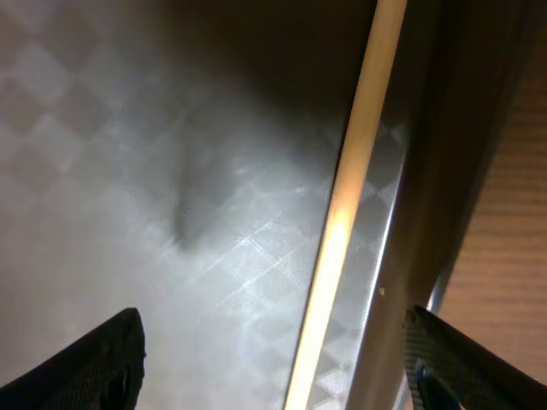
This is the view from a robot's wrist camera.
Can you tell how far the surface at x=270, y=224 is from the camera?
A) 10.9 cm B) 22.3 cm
A) 10.9 cm
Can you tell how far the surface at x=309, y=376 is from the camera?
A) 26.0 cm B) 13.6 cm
B) 13.6 cm
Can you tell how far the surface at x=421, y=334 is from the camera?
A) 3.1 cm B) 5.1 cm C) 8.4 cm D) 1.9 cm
C) 8.4 cm
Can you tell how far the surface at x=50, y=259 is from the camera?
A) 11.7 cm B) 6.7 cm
A) 11.7 cm
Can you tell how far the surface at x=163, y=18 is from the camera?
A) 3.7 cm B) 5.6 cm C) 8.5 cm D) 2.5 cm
C) 8.5 cm
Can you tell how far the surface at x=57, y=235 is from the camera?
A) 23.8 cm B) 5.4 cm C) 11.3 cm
C) 11.3 cm
